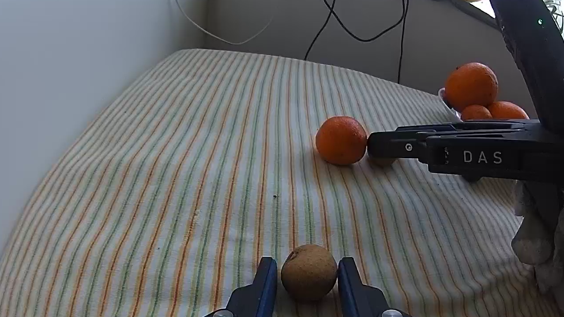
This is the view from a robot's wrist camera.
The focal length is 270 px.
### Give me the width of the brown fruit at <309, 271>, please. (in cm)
2.5 cm.

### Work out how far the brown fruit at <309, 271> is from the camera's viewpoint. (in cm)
10.5 cm.

